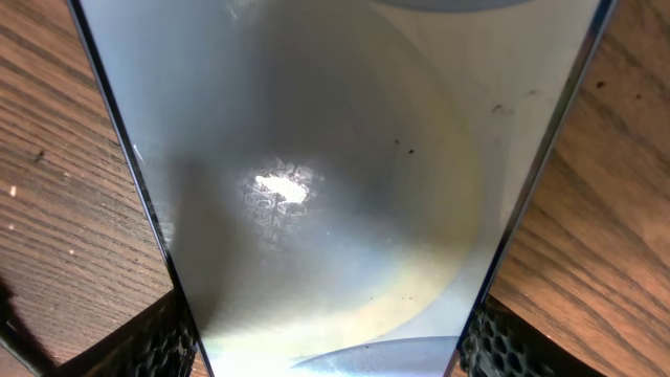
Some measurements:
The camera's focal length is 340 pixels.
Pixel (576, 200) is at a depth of 7.7 centimeters.
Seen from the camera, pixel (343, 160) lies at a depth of 6.5 centimeters.
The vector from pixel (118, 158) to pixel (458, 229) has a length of 7.4 centimeters.
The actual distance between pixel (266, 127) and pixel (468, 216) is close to 4.6 centimeters.
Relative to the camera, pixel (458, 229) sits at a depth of 7.4 centimeters.
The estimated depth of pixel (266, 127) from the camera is 6.1 centimeters.
